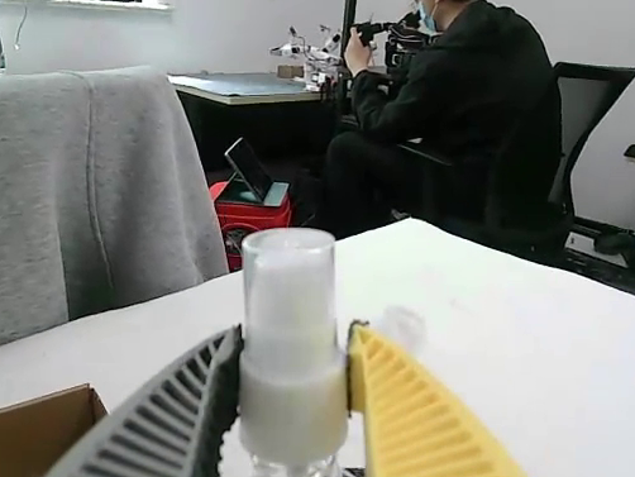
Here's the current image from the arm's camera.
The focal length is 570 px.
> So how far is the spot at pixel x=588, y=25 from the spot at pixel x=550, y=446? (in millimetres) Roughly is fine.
2423
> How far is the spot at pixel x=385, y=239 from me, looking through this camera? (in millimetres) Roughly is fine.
665
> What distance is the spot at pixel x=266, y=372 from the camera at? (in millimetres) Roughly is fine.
112
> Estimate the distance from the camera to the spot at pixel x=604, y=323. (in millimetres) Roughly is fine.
526
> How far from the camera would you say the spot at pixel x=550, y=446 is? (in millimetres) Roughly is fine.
372
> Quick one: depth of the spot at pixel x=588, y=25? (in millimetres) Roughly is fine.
2355
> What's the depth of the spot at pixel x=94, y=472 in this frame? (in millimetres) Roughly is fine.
83
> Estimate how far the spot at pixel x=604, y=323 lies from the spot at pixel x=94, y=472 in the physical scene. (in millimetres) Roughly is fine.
532
